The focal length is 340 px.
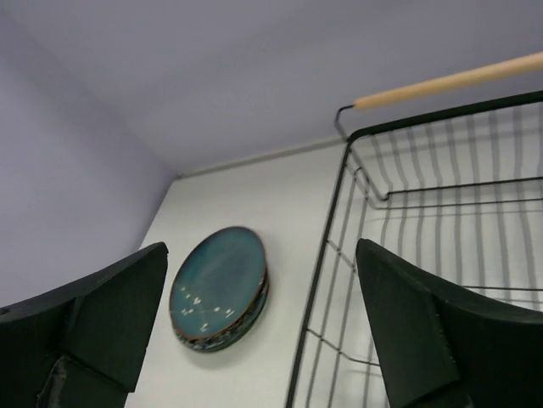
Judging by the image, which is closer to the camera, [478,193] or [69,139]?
[478,193]

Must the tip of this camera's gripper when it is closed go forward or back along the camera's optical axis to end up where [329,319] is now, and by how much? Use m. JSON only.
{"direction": "forward", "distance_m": 0.358}

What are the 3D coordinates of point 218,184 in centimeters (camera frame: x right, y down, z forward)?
(-14.4, -5.9, 88.7)

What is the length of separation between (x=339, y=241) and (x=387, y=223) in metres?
0.084

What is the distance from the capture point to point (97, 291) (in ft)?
0.302

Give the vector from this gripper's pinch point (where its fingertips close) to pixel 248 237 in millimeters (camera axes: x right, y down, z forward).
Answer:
(-42, 39, 484)

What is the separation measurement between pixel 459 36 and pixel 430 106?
0.425 ft

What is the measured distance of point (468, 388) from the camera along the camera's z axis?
0.219 ft

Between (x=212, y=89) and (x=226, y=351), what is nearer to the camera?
(x=226, y=351)

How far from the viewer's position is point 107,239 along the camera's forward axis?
84.5 cm

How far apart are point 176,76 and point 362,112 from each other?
1.315 ft

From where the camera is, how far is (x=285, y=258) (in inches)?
24.43

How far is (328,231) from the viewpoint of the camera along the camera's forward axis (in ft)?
1.430

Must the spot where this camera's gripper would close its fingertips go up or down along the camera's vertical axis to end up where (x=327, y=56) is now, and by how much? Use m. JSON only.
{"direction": "up", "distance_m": 0.290}

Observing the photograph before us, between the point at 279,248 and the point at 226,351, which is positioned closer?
the point at 226,351

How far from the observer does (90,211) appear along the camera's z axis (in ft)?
2.685

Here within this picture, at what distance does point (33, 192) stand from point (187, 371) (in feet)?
1.659

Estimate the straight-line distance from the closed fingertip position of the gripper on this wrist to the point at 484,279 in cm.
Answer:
40.7

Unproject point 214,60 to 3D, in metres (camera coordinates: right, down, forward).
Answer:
(-0.117, -0.289, 0.663)

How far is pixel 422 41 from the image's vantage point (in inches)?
21.40

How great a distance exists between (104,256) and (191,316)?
370 millimetres

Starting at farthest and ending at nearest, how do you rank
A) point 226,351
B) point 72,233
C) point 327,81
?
point 72,233
point 327,81
point 226,351

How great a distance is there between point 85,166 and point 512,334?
92.2 cm

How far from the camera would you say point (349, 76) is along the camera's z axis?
622 mm

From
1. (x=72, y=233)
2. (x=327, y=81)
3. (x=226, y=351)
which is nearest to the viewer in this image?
(x=226, y=351)

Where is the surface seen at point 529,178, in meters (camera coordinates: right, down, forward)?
(0.370, -0.040, 0.480)

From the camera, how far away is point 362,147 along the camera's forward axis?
699 millimetres
